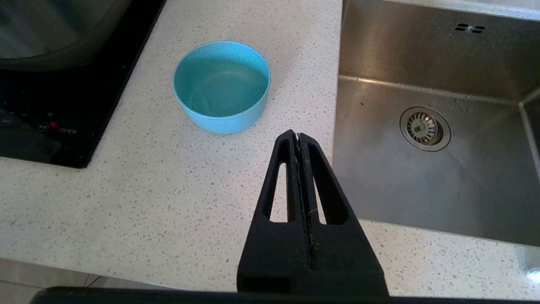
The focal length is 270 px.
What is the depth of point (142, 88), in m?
0.392
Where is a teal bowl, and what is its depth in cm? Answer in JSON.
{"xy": [222, 72], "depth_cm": 38.4}
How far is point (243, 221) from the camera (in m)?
0.316
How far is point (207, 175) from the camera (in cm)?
33.9
